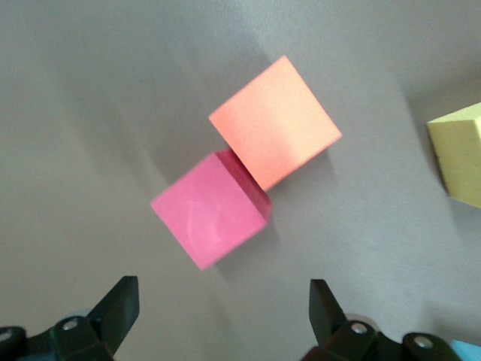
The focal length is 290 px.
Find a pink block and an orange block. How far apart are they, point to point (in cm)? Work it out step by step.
Pink block: pixel (216, 207), depth ≈ 19.7 cm
Orange block: pixel (274, 123), depth ≈ 18.1 cm
Gap in the image plane ≈ 6.5 cm
Depth gap = 19.7 - 18.1 = 1.6 cm
Distance = √(gap in the image plane² + depth gap²) = √(6.5² + 1.6²) = 6.7 cm
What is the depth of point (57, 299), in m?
0.294
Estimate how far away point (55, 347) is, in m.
0.092
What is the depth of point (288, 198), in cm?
24.8
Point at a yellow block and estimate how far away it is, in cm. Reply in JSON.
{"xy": [455, 133], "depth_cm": 19.3}
